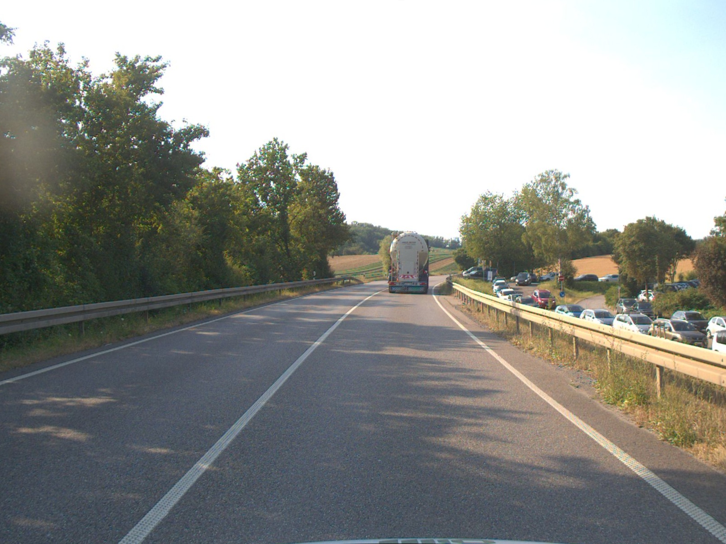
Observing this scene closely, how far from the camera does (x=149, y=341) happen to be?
17.0 metres

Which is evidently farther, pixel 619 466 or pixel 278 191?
pixel 278 191

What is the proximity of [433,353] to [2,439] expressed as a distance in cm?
870

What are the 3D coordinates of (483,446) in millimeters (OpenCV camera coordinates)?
(1093, 1512, 6613)

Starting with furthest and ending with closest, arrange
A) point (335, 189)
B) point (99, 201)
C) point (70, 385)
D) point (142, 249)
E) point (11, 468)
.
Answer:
point (335, 189) → point (142, 249) → point (99, 201) → point (70, 385) → point (11, 468)

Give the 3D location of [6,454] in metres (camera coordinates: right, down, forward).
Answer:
(-3.02, 1.48, 6.38)

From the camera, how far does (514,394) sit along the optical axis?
31.4 ft

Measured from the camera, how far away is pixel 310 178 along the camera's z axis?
227 feet

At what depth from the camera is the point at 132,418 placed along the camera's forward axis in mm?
7876

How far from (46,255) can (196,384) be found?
448 inches

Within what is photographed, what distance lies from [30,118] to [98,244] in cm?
696

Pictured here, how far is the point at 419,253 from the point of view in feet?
152

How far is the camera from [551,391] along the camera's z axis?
32.2ft

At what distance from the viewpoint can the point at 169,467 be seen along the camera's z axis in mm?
5972

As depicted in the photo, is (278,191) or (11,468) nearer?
(11,468)

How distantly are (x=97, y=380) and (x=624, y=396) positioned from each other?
7219 millimetres

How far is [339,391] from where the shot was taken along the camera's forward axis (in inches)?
382

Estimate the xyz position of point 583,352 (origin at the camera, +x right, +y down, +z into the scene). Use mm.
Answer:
(3904, 1367, 12816)

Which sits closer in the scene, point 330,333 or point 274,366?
point 274,366

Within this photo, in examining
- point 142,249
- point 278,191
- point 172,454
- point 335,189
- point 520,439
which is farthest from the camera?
point 335,189

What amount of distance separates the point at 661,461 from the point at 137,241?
83.1 feet

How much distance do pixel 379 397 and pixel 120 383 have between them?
12.3 feet

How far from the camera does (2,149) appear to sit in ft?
59.5
